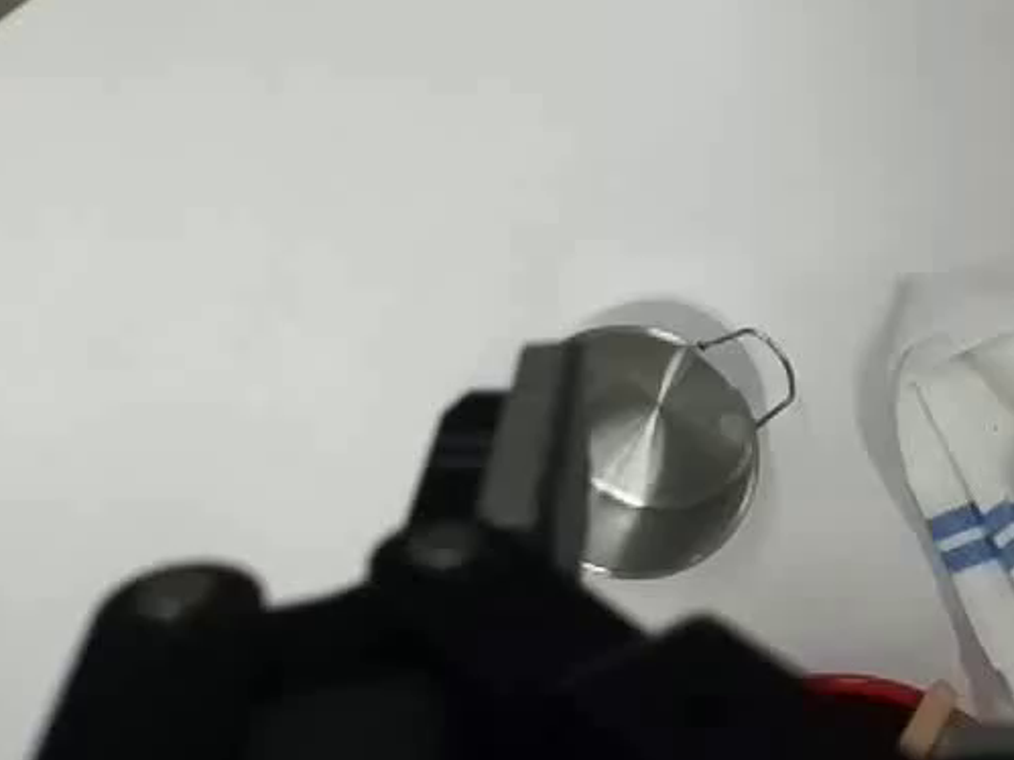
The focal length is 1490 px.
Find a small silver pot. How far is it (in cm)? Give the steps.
Position in the image: (673, 429)
Opposite edges: (685, 340), (691, 565)
Size in pixels = sqrt((691 - 685)**2 + (565 - 340)**2) = 225 px
Physical size ~ 8.9 cm
Distance from the camera = focal length * physical size / size in pixels = 1490 * 8.9 / 225 = 58.9 cm
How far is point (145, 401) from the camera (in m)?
0.650
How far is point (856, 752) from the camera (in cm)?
8.7
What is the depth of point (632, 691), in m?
0.091
